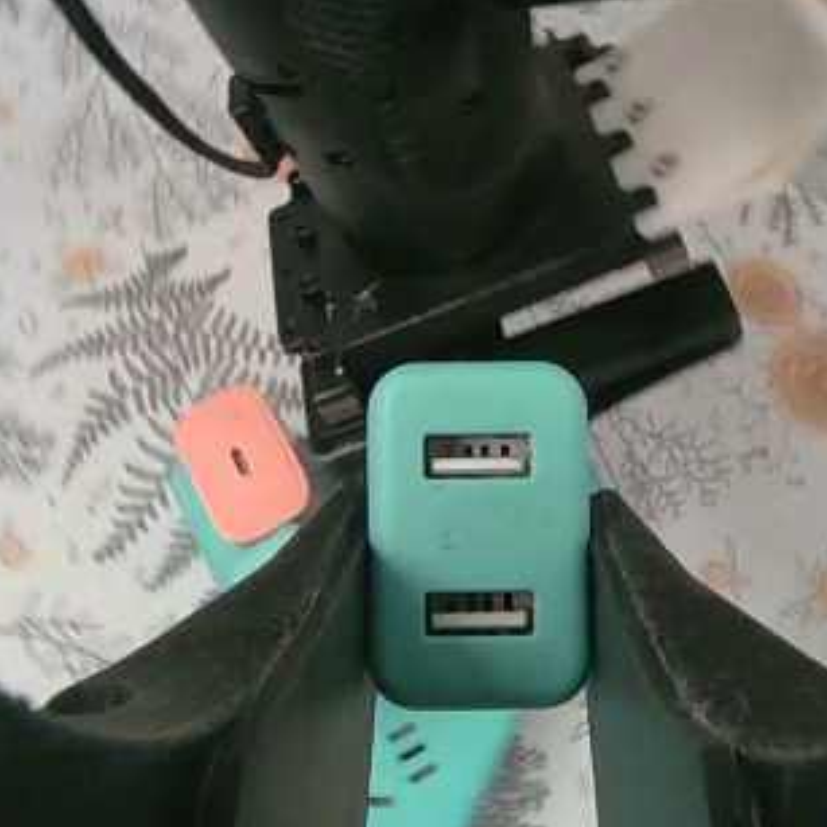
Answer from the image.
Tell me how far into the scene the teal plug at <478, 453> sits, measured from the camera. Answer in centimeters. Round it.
12 cm, roughly.
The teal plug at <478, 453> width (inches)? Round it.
roughly 1 in
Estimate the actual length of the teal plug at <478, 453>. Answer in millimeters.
38 mm end to end.
